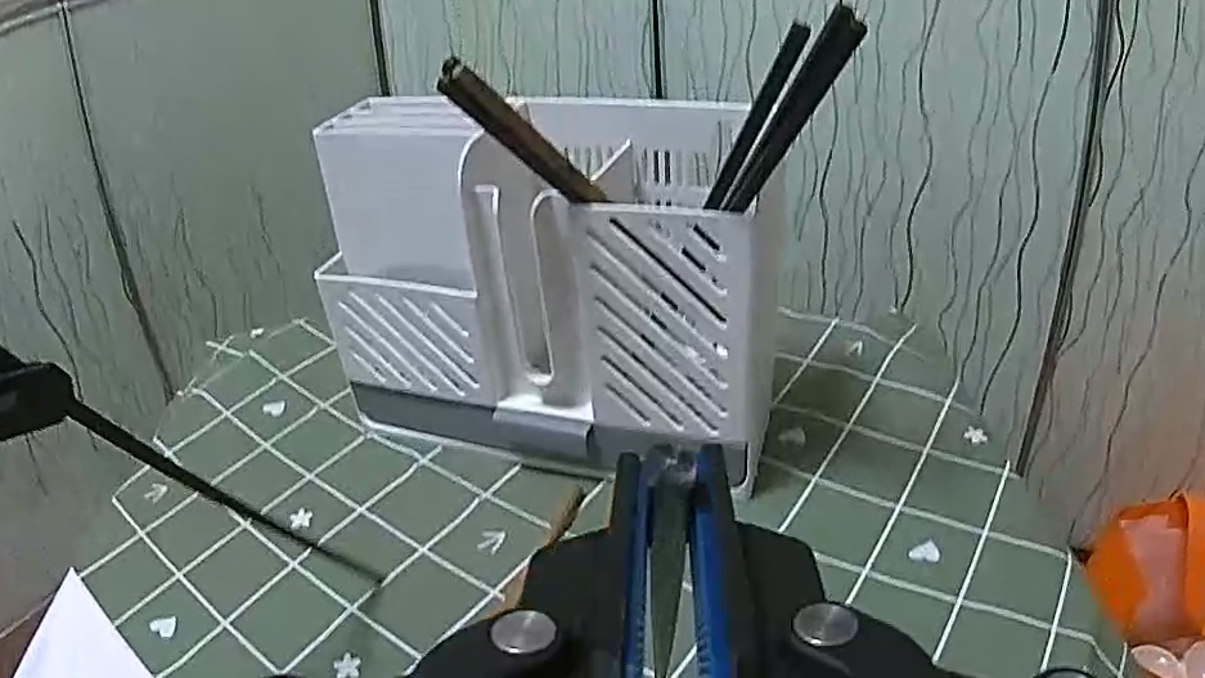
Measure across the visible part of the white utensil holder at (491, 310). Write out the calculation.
True size ≈ 19.0 cm
Opposite edges: (535, 458), (552, 99)
Size in pixels = sqrt((552 - 535)^2 + (458 - 99)^2) = 359 px
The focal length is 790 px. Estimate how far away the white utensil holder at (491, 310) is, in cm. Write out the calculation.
Distance = focal length * true size / size in pixels = 790 * 19.0 / 359 = 41.8 cm
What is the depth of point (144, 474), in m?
0.41
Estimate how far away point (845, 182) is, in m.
0.77
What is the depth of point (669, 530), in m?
0.12
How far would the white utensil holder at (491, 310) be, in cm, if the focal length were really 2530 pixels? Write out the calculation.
Distance = focal length * true size / size in pixels = 2530 * 19.0 / 359 = 133.9 cm
